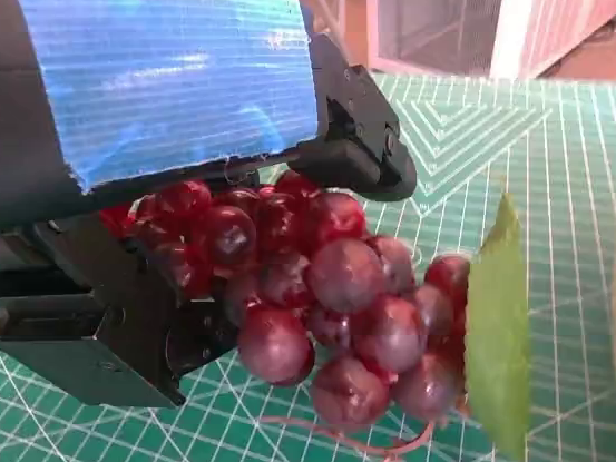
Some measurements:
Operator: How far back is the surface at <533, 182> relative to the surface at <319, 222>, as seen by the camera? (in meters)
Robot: My estimate is 0.102 meters.
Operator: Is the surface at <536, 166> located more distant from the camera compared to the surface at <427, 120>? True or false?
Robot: false
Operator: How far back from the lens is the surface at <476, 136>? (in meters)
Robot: I'd say 0.269 meters.
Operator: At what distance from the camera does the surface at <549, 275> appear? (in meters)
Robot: Its depth is about 0.185 meters.
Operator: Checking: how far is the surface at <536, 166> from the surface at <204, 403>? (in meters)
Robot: Around 0.209 meters.
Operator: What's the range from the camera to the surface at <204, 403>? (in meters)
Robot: Roughly 0.161 meters.
